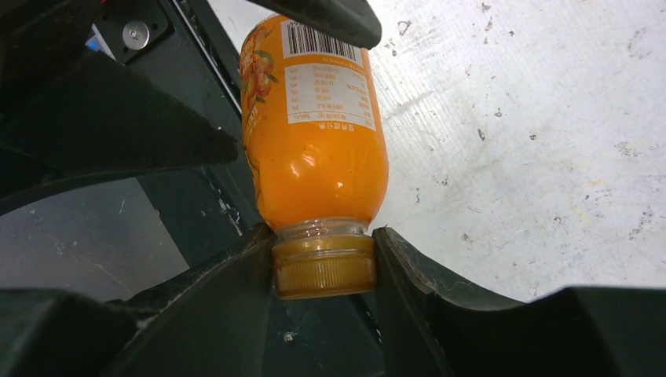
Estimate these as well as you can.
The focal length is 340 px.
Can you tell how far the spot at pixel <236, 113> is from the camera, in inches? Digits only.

13.5

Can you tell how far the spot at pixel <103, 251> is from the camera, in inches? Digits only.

14.6

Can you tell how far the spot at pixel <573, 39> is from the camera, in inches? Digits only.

11.5

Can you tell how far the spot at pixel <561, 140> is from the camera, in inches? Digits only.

11.8

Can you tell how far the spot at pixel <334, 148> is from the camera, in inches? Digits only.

4.7

